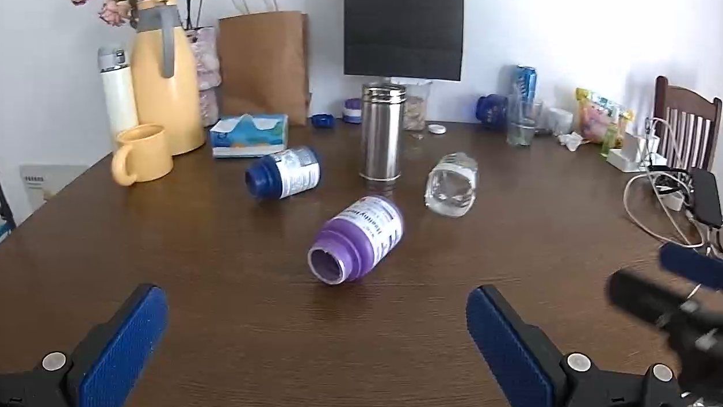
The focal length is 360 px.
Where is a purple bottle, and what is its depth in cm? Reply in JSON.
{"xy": [357, 239], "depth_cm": 31.7}
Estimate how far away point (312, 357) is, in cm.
26.3
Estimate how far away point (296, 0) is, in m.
0.75
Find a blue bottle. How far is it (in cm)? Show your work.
Pixel: (285, 172)
Edges: (246, 184), (318, 165)
Span in pixels = √((318 − 246)² + (184 − 165)²) = 74 px
Physical span ≈ 10.1 cm
Distance = focal length × physical span / span in pixels = 360 × 10.1 / 74 = 49.1 cm
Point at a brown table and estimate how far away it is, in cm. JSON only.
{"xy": [261, 364], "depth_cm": 25.5}
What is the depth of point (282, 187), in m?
0.46
